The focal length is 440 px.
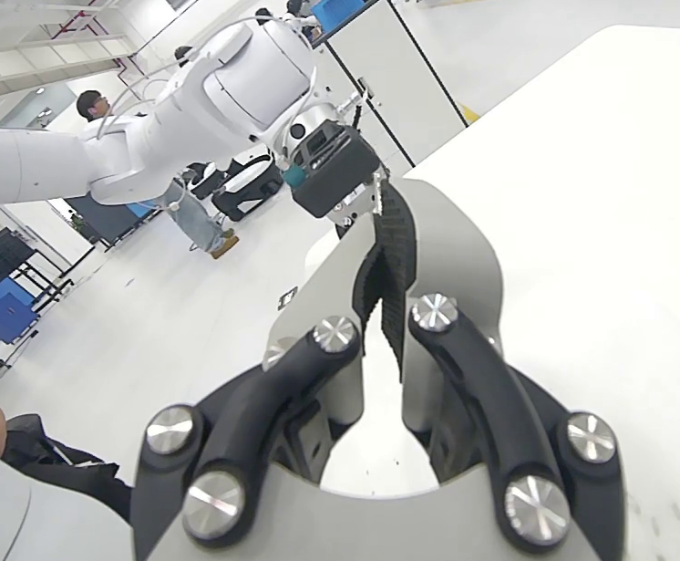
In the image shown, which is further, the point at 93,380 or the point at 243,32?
the point at 93,380

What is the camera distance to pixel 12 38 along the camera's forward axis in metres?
5.851

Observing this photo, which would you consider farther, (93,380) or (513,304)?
(93,380)

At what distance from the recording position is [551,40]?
269.5 cm

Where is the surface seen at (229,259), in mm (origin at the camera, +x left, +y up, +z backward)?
(934, 184, -3906)

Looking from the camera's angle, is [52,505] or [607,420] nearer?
[607,420]

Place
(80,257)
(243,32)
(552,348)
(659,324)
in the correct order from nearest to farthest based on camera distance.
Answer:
(659,324)
(552,348)
(243,32)
(80,257)

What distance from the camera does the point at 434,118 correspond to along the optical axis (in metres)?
2.444

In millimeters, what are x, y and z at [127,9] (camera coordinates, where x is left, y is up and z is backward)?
(3211, 4048, -6085)

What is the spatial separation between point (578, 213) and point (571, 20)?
129.07 inches

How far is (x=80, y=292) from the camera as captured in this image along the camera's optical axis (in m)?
6.475

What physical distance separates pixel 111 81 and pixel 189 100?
7.440m

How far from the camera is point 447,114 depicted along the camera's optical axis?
8.072ft

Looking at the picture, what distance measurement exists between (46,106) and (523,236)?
25.815ft

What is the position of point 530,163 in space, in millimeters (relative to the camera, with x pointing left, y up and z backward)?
(-225, 132, -477)

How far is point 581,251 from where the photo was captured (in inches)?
13.45

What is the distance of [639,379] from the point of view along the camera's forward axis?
24.9cm

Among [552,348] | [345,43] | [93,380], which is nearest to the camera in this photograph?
[552,348]

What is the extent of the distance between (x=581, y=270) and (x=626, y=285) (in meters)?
0.039

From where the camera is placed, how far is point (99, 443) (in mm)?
2882

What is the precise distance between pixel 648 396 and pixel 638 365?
0.022 meters

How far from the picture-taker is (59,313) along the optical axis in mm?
6389

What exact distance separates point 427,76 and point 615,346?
7.910 ft
